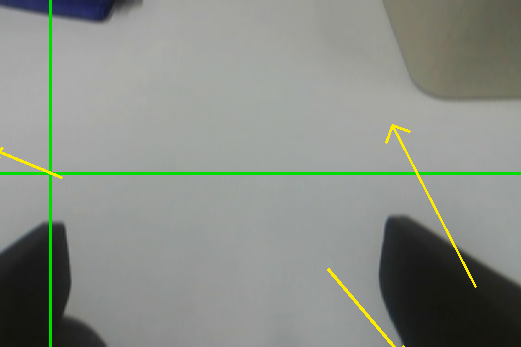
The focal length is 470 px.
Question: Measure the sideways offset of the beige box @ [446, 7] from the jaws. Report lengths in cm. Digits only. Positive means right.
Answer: 18.4

